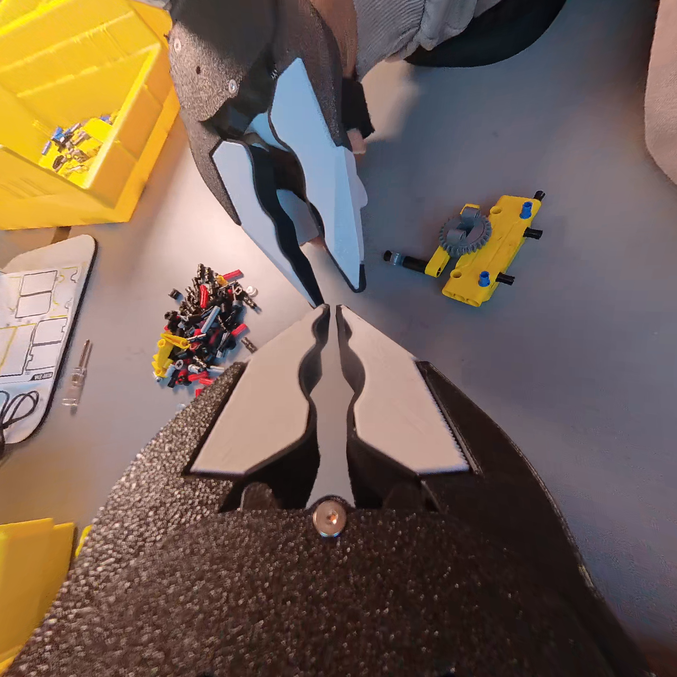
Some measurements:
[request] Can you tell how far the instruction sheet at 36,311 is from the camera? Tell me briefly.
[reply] Close to 30cm.
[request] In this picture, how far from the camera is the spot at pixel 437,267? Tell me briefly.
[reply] Depth: 18cm.
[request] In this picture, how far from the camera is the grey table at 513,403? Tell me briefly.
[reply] Looks like 15cm.
